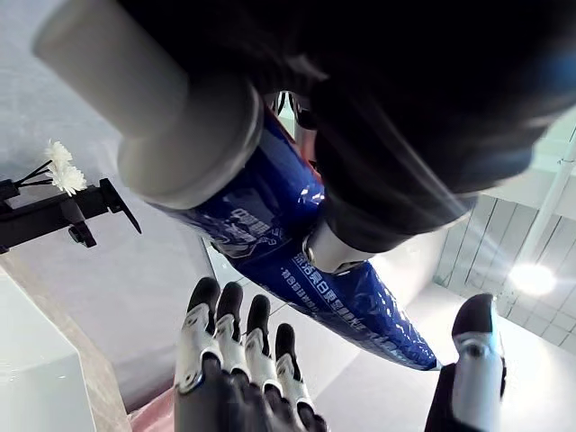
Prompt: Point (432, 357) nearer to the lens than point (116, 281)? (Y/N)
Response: Y

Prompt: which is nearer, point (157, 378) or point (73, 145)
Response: point (73, 145)

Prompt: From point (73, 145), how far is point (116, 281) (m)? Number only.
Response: 0.274

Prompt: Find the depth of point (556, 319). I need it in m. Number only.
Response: 1.586

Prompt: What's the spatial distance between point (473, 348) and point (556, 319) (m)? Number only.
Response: 2.197

